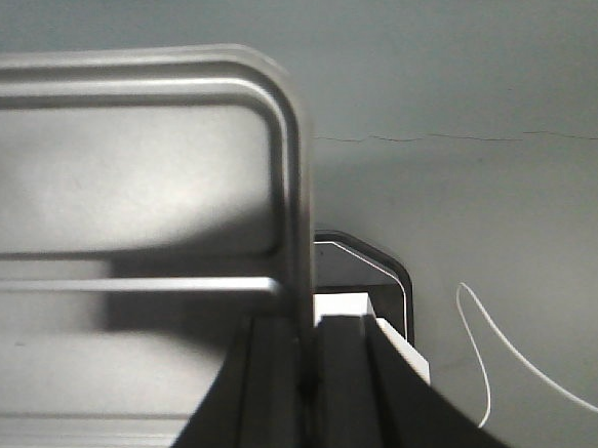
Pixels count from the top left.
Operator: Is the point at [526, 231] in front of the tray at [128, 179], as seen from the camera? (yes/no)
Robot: no
